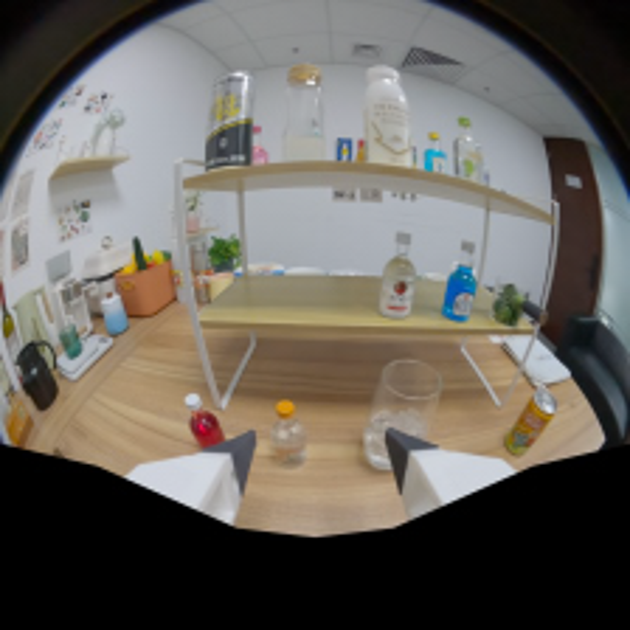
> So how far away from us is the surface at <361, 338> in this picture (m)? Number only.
0.548
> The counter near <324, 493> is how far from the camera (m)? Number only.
0.227
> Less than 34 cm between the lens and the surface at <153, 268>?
no
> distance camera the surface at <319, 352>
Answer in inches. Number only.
19.6
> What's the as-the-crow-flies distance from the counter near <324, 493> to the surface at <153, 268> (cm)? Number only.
71.4
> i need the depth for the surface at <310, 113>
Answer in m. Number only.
0.190
